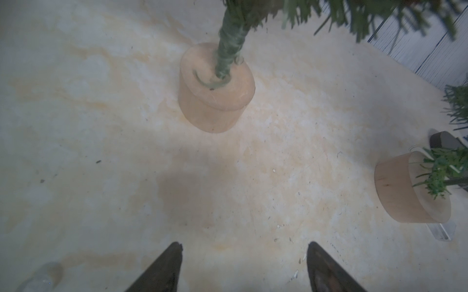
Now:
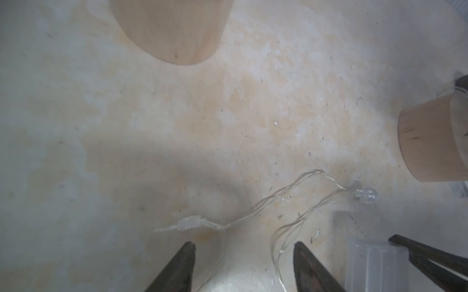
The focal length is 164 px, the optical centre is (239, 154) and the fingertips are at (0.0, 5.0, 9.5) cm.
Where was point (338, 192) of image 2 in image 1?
[322, 225]
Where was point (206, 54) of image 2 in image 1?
[230, 126]
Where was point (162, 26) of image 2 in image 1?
[209, 118]
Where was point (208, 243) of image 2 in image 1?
[224, 253]
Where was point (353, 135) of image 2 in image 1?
[334, 180]
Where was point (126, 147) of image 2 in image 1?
[180, 183]
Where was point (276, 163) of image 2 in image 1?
[273, 199]
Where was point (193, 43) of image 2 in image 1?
[224, 124]
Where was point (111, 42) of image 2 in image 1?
[176, 121]
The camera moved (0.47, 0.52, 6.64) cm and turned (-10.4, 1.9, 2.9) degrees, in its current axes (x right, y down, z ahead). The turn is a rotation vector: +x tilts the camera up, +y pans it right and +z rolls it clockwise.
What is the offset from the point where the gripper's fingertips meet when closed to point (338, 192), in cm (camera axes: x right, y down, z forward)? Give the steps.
Same point in image 1: (322, 225)
Lens distortion: small
Without the rotation = (322, 225) rotated by (10.4, -1.9, -2.9) degrees = (313, 187)
Disparity in x = 313 - 338 = -25 px
Pixels from centre = 313 - 239 = 74 px
Depth = (focal length * move right - pixels from centre * move ahead) / disparity = (164 * 0.47 - 74 * 6.64) / (-25) = (77.08 - 491.36) / (-25) = -414.28 / (-25) = 16.6 cm
Right of the camera ~ 10.0 cm
Down from the camera ~ 3.6 cm
From the fingertips = (right, down, depth) - fingertips = (10.0, 3.6, 16.6) - (0.0, 5.0, 9.5) = (10.0, -1.4, 7.1) cm
Is that point where the fingertips would close? no
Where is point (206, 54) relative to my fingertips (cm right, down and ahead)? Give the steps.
Same point in image 1: (230, 126)
Lens distortion: small
Without the rotation = (230, 126) rotated by (10.4, -1.9, -2.9) degrees = (222, 95)
Disparity in y = 95 - 54 = 41 px
Pixels from centre = 95 - 154 = -59 px
Depth = (focal length * move down - pixels from centre * move ahead) / disparity = (164 * 0.52 - (-59) * 6.64) / 41 = (85.28 - (-391.76)) / 41 = 477.04 / 41 = 11.6 cm
Right of the camera ~ -2.3 cm
Down from the camera ~ -6.7 cm
From the fingertips = (right, down, depth) - fingertips = (-2.3, -6.7, 11.6) - (0.0, 5.0, 9.5) = (-2.3, -11.7, 2.1) cm
Is that point where the fingertips would close? no
